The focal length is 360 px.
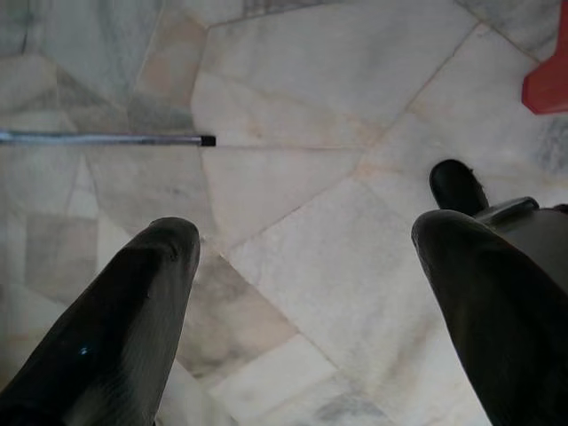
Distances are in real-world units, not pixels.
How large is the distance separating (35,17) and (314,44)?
698 mm

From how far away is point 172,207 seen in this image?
2.605ft

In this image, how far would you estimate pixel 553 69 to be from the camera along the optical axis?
1.551ft

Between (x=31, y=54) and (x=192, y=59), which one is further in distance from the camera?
(x=31, y=54)

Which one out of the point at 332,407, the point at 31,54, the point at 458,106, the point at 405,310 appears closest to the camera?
the point at 458,106

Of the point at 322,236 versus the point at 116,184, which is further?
the point at 116,184

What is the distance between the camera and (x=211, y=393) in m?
0.87

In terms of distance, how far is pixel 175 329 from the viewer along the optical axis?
0.286ft

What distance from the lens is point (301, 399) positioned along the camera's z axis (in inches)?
30.73

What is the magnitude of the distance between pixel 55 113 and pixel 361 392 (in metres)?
0.95

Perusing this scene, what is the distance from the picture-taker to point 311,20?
0.63 m

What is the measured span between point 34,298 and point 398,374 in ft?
3.28

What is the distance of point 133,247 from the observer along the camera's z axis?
7.9 centimetres

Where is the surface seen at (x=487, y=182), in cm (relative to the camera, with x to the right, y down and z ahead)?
(33.5, -5.4, 59.5)

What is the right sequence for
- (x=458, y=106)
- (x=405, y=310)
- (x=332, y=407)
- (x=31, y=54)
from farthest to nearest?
(x=31, y=54) → (x=332, y=407) → (x=405, y=310) → (x=458, y=106)

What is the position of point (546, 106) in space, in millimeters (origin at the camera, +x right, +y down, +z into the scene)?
(378, -159, 519)

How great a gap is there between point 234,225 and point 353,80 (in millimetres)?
366

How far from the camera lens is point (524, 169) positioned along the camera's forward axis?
1.891ft

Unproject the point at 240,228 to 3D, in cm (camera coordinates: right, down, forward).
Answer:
(-9.6, 2.9, 74.7)

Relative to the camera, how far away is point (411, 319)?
0.67 metres

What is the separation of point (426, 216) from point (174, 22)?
763 millimetres

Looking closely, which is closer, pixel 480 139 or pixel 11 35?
pixel 480 139

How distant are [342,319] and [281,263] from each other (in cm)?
16.4
